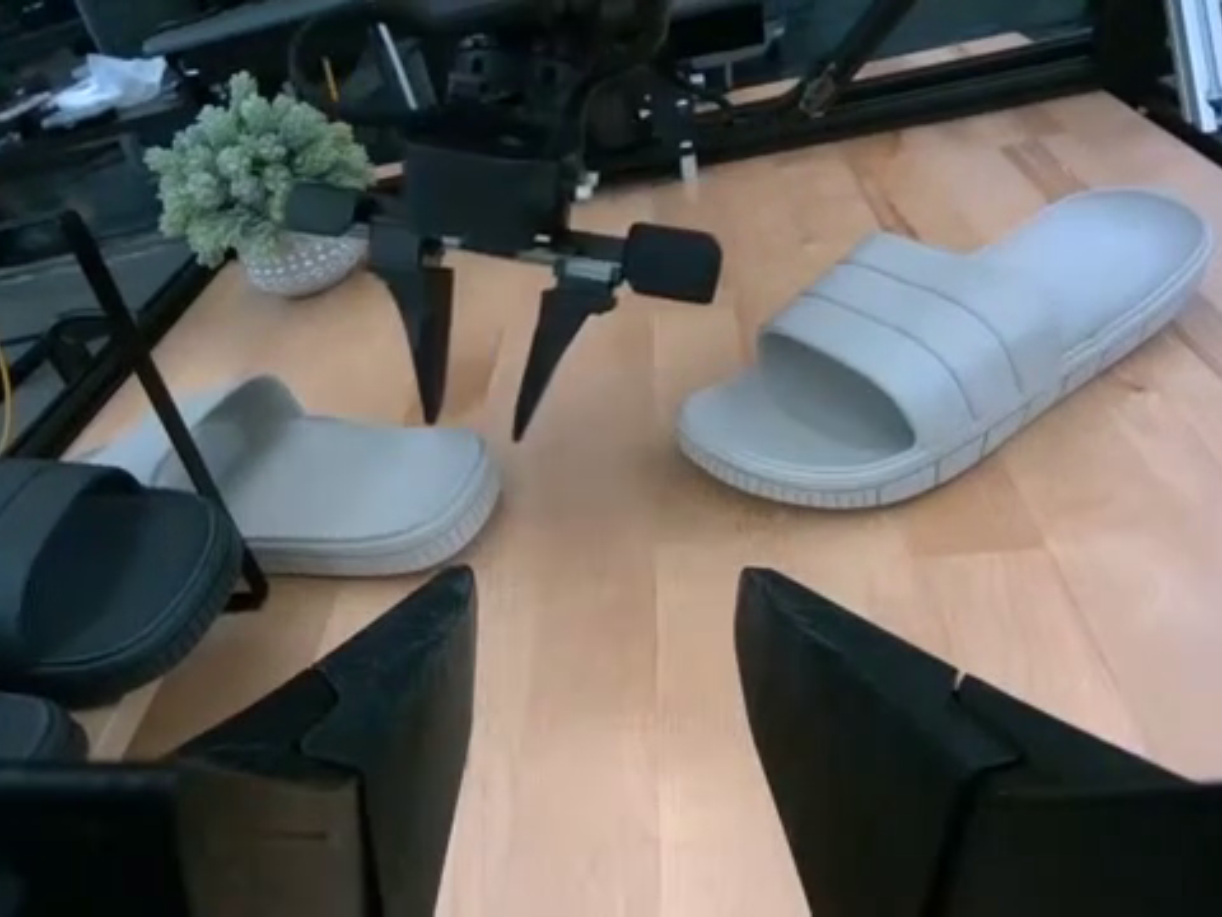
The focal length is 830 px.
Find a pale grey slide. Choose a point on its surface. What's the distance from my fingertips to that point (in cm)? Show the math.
Where the fingertips would meet: pixel (612, 612), depth ≈ 11.0 cm
Pale grey slide: pixel (933, 345), depth ≈ 31.5 cm
Ahead = object depth - fingertip depth = 31.5 - 11.0 = 20.5 cm
Right of the fingertips ≈ 14.2 cm
Down from the fingertips ≈ -6.6 cm
Total distance = √(ahead² + right² + down²) = √(20.5² + 14.2² + (-6.6)²) = 25.8 cm
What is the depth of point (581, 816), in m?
0.257
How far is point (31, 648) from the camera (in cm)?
27.2
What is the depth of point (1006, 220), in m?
0.492
